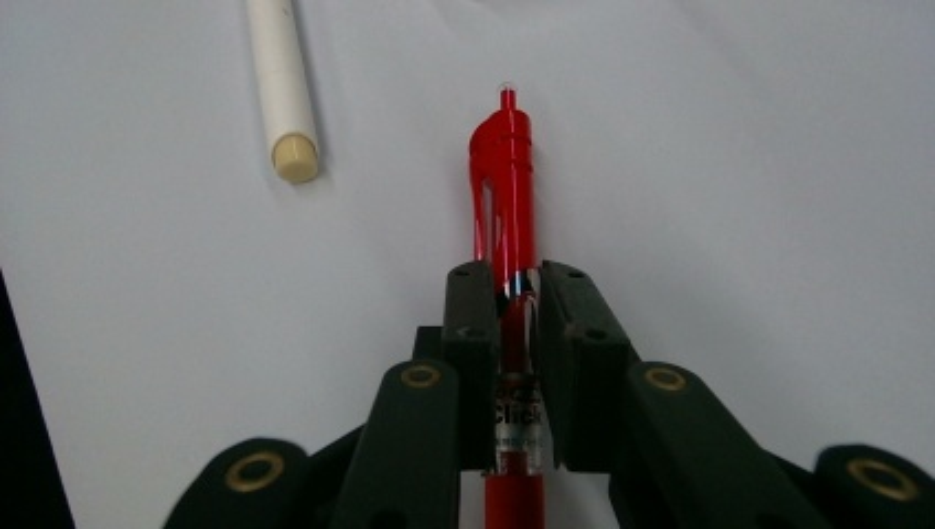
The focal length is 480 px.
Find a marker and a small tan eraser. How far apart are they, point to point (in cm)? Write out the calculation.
Marker: at (276, 67), depth ≈ 13.3 cm
Small tan eraser: at (294, 150), depth ≈ 12.2 cm
Gap in the image plane ≈ 2.8 cm
Depth gap = 13.3 - 12.2 = 1.1 cm
Distance = √(gap in the image plane² + depth gap²) = √(2.8² + 1.1²) = 3.0 cm
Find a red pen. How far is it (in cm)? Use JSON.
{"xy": [501, 139], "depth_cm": 10.1}
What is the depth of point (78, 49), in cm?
14.5
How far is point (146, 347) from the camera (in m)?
0.115
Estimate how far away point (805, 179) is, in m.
0.133
